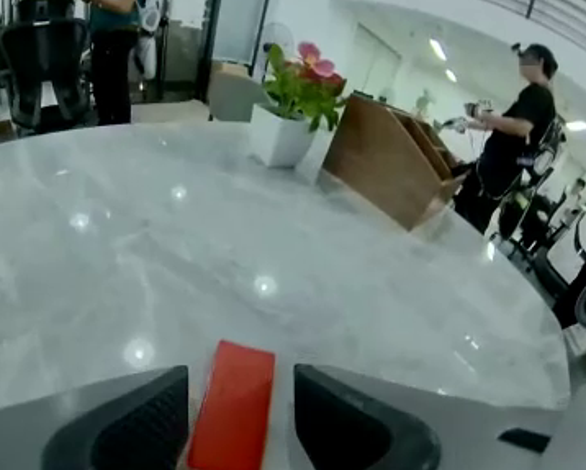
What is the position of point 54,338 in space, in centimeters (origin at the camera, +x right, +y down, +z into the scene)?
(-12.5, 5.5, 8.7)

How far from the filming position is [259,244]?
0.201m

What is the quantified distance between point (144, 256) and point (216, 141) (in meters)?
0.245

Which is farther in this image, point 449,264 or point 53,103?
point 53,103

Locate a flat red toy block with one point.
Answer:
(234,410)

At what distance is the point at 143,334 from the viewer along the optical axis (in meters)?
0.112

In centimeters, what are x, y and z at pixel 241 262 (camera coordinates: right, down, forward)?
(-3.8, 2.1, 18.0)

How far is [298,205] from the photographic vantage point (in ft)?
0.892

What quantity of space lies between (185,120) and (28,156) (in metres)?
2.896

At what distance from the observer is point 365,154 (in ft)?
1.081

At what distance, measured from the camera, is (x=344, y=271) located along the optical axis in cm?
21.3

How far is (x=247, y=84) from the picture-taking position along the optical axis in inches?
41.38

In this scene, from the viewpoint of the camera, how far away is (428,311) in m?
0.212

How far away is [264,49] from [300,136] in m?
4.212

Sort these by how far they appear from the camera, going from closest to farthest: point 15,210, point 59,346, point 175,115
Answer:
point 59,346 → point 15,210 → point 175,115

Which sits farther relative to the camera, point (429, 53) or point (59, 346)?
point (429, 53)

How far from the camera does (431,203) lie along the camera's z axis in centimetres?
29.7

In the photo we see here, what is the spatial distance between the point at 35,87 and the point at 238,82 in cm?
122.8
